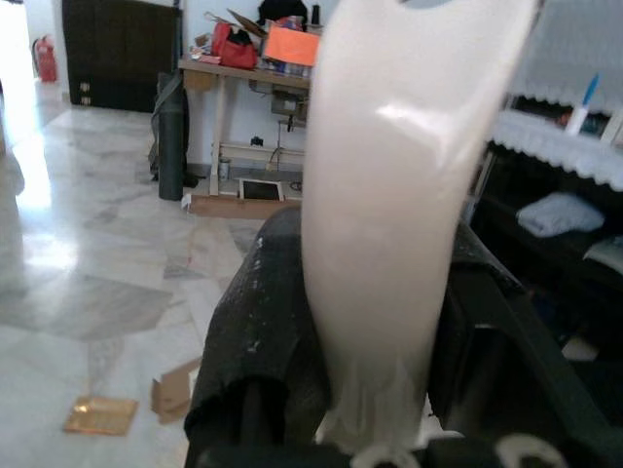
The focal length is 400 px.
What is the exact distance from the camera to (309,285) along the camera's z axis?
66 mm

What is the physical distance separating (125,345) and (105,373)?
10.5cm

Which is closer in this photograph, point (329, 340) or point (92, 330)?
point (329, 340)

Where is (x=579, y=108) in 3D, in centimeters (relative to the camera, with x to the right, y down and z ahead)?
(96.1, -43.1, 142.0)

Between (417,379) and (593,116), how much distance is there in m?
1.861

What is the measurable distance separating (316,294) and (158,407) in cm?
104.7

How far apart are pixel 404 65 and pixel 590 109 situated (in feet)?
6.083

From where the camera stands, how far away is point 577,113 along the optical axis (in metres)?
1.422

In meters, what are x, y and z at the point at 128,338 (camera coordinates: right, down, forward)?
(-0.532, 0.316, 1.132)

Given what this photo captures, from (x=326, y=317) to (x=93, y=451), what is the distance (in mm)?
1025

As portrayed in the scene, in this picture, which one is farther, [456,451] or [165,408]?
[165,408]

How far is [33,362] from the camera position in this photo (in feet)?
3.300

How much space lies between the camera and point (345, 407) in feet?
0.233

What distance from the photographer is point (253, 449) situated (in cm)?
8.4

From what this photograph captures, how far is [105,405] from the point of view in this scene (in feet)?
3.070

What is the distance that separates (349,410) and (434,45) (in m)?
0.073

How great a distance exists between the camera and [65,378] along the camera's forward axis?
0.981 m

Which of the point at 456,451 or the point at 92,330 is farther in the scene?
the point at 92,330

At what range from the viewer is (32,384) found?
952 mm

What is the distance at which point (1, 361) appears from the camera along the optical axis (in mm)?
992

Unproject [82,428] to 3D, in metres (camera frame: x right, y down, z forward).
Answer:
(-0.516, 0.446, 0.881)
